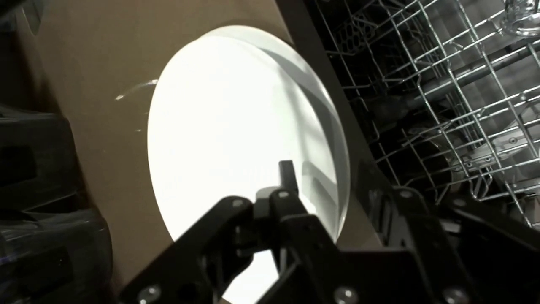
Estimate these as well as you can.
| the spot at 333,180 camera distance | 0.182 m |
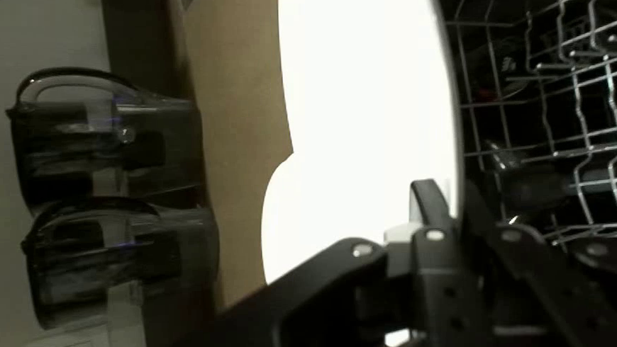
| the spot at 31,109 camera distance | 0.762 m |
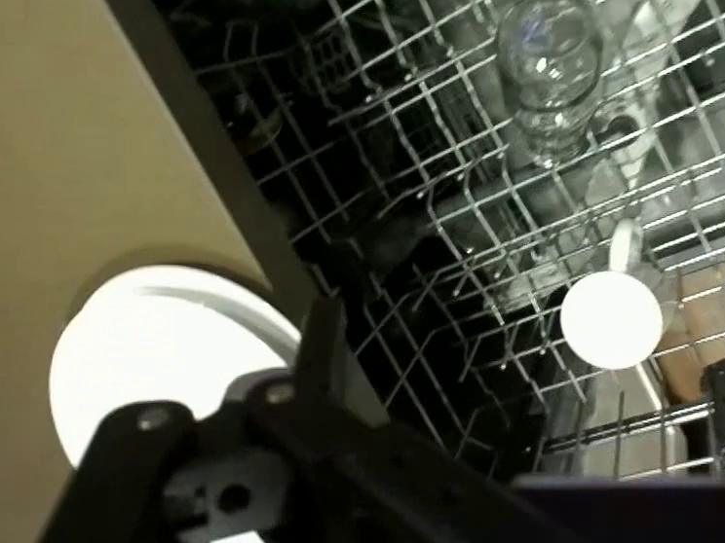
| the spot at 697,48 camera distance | 0.595 m |
